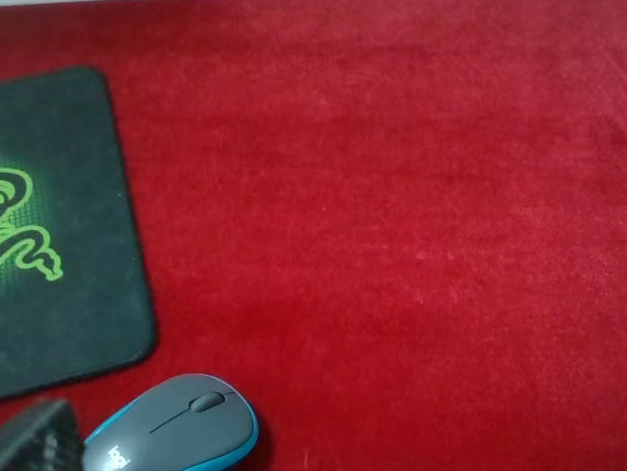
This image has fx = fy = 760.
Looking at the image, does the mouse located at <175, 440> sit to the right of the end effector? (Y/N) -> N
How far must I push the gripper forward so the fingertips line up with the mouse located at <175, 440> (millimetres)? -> 194 millimetres
